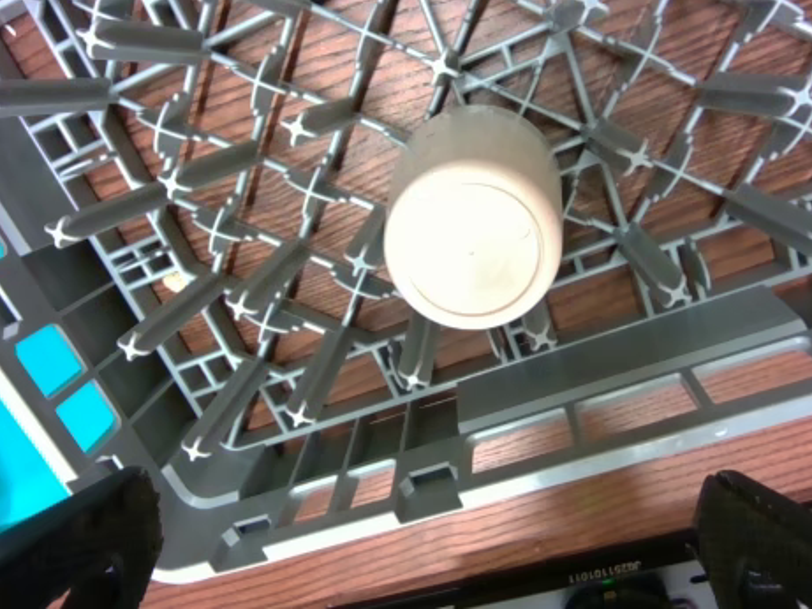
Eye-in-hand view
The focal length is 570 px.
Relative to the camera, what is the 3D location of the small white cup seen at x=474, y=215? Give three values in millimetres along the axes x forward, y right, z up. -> (174, 14, 22)
